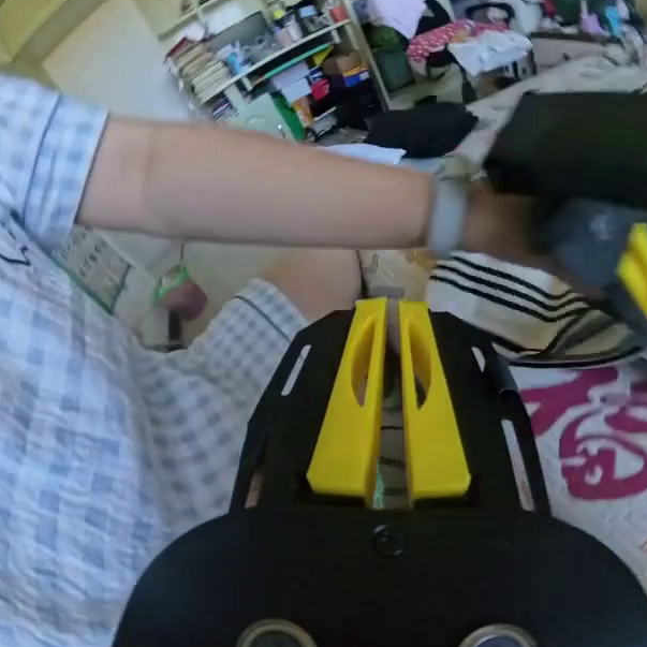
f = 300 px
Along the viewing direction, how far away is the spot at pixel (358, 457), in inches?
about 2.6 in

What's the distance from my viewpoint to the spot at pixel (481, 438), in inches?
about 2.5 in

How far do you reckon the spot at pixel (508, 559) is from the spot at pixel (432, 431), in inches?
about 1.4 in

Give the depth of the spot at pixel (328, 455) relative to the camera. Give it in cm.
about 6.8 cm

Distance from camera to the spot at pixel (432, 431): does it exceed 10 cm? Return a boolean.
false

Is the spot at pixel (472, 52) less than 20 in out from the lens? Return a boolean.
false

